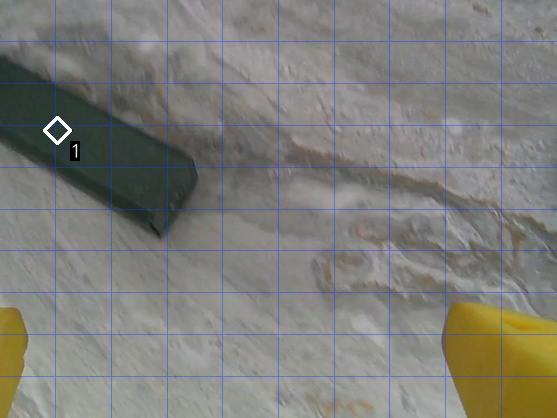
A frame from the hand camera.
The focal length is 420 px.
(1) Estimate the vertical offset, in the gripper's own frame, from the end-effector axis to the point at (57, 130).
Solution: Up by 0.007 m.
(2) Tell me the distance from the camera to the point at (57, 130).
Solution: About 0.191 m.
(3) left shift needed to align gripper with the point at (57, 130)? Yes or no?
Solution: Yes.
